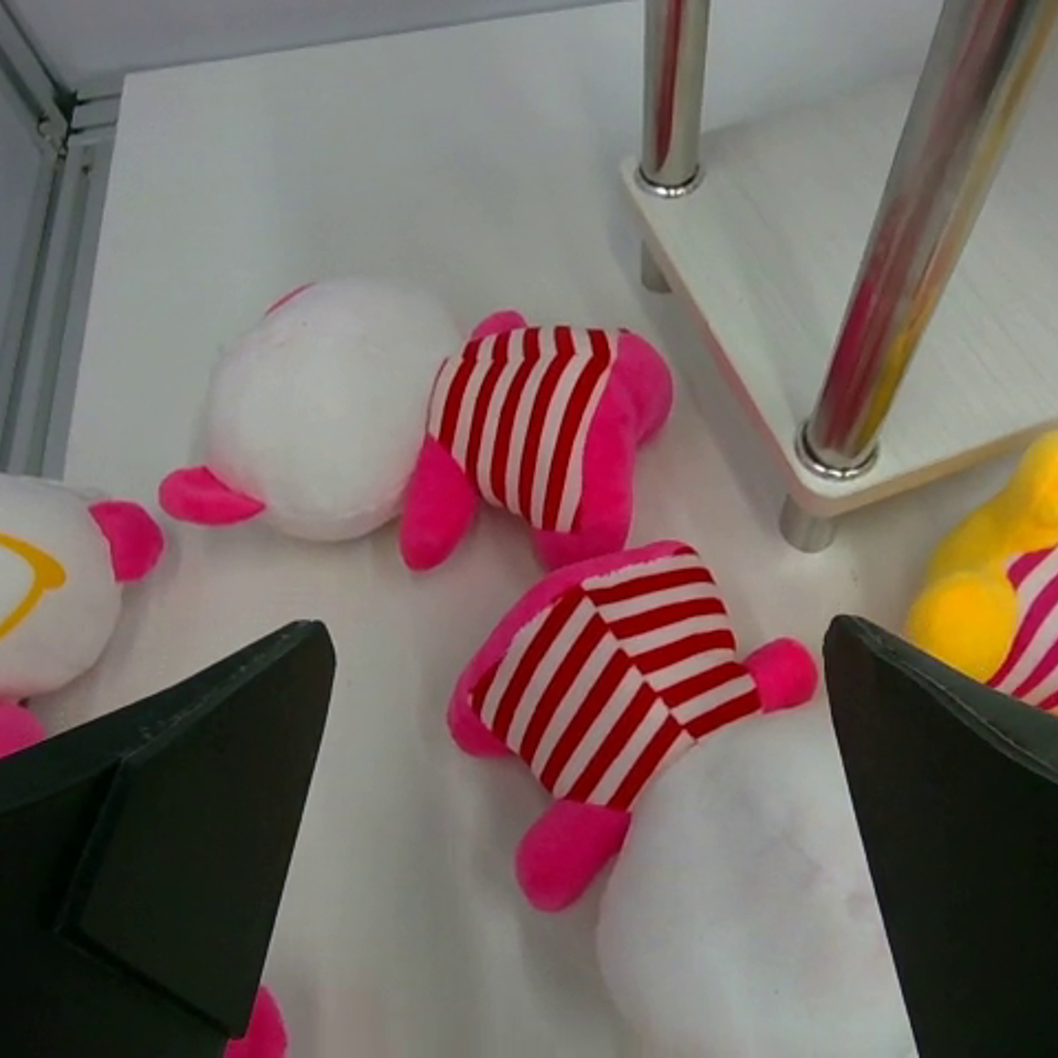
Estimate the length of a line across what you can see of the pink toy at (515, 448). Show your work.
Real size ≈ 8.1 cm
Edge pixels: (428, 426), (631, 478)
Apparent size = √((631 − 428)² + (478 − 426)²) = 210 px
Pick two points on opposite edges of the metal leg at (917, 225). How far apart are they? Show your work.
Real size ≈ 2.3 cm
Edge pixels: (879, 209), (962, 244)
Apparent size = √((962 − 879)² + (244 − 209)²) = 90 px
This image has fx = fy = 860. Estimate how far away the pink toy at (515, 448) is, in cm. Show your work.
Distance = focal length × real size ÷ apparent size = 860 × 8.1 ÷ 210 = 33.2 cm
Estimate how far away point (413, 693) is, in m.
0.349
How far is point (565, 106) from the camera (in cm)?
51.4
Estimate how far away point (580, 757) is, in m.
0.272
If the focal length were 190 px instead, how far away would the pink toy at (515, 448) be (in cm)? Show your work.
Distance = focal length × real size ÷ apparent size = 190 × 8.1 ÷ 210 = 7.3 cm
